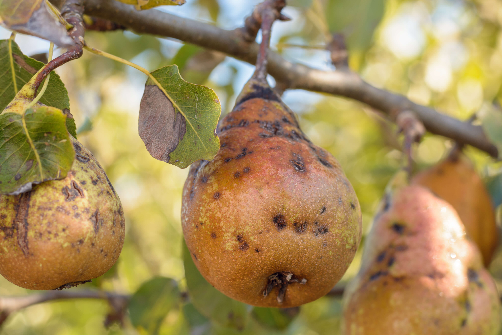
Query: What depth does the camera see the pear stem located at (264, 44) at, in mm? Answer in JSON.
Result: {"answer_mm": 256}
Query: What's the straight distance from the thin twig located at (46, 79) over to the green leaf located at (178, 119), in mm? Answer in JSON.
Result: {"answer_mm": 49}
Query: What's the depth to the green leaf located at (178, 119), in mm? Answer in JSON.
Result: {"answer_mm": 231}
Query: How far apart are the pear stem located at (264, 44) and the spotted pear located at (269, 205) in real space, point to point, in mm? Answer in JSON.
Result: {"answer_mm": 76}
Query: what is distance of the thin twig located at (46, 79) to the camera
Give it in mm. Answer in JSON.
Result: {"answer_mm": 215}
Query: Give me the direct distance from point (254, 251) to point (239, 167). Give it in mm. Answer in JSON.
Result: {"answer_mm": 31}
Query: From the camera, how far is the spotted pear located at (269, 205), in mm? Answer in JSON.
Result: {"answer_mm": 215}
